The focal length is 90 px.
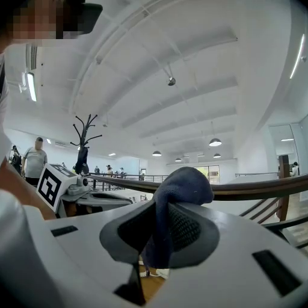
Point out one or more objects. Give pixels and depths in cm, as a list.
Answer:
- dark blue cloth (185, 185): 10.4 cm

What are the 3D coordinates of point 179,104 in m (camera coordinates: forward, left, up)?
(3.655, -1.099, 2.202)

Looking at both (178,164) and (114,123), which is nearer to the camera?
(114,123)

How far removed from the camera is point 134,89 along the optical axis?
308.7 centimetres

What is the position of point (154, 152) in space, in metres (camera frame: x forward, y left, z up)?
(5.917, -0.018, 0.057)

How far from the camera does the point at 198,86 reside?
106.84 inches

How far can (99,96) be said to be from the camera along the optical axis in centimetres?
321.7

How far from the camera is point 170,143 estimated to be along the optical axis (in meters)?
6.69

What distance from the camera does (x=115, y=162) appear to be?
728.7 centimetres

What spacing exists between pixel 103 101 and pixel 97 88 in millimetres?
705

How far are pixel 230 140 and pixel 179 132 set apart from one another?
13.013 feet

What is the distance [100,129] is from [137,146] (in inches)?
112.49

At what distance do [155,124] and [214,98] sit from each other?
3310mm

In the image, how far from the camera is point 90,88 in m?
2.71

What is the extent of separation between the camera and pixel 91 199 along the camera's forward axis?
5.69 inches

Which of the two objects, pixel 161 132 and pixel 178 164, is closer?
pixel 161 132

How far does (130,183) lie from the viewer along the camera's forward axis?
788 millimetres

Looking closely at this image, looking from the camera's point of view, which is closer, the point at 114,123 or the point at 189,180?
the point at 189,180
